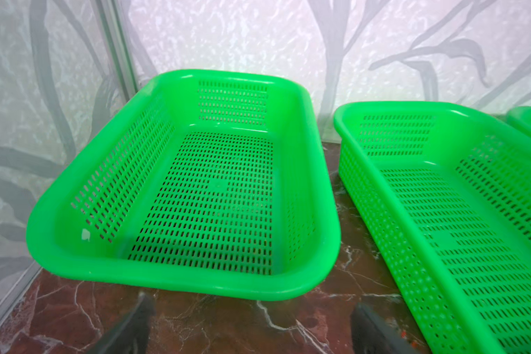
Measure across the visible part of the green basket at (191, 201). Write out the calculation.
Real size ≈ 26.5 cm
Opposite edges: (69, 165), (333, 196)
Size in pixels = √((333 - 69)² + (196 - 165)²) = 266 px
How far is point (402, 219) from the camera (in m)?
0.210
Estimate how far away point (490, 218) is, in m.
0.342
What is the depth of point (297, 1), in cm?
36.7
